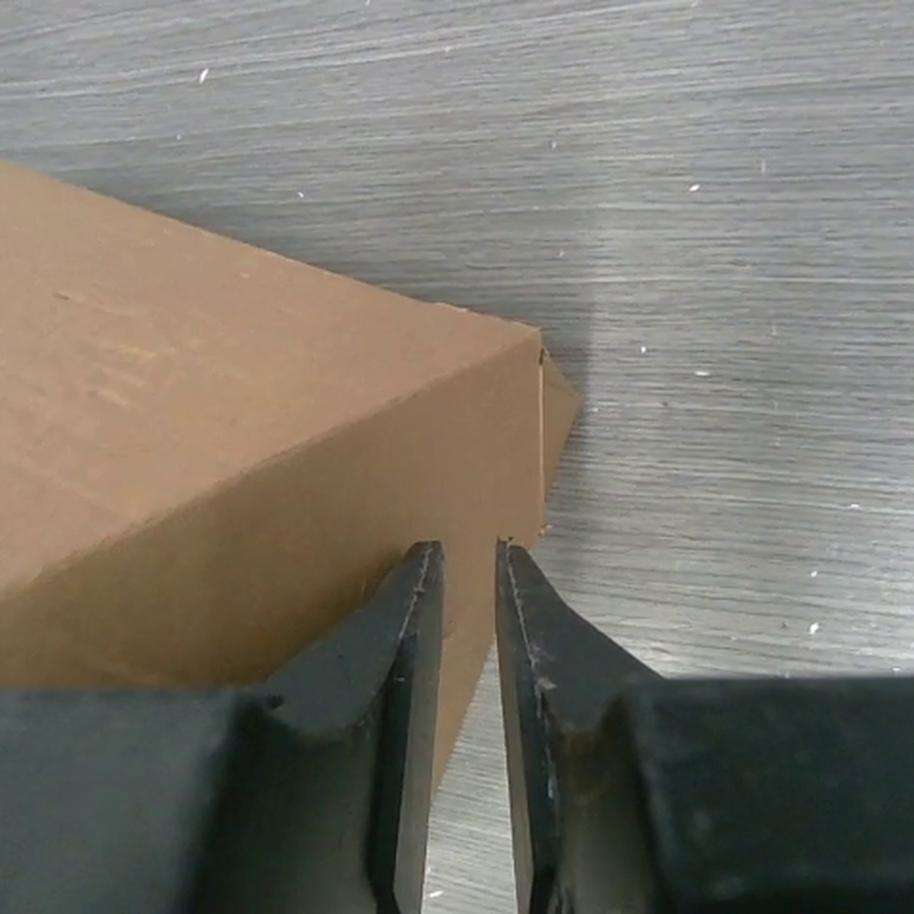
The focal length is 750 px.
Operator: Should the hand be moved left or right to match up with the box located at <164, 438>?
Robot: Left.
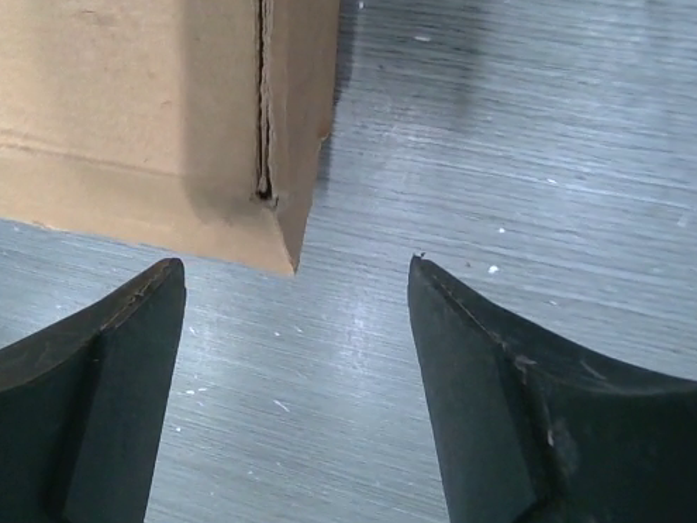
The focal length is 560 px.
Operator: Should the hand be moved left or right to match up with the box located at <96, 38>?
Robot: Left.
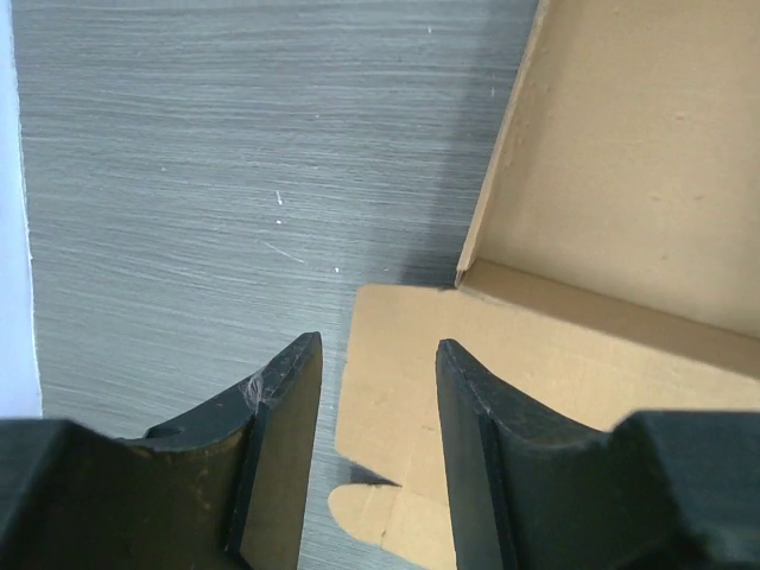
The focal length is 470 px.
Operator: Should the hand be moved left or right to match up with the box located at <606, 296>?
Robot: Right.
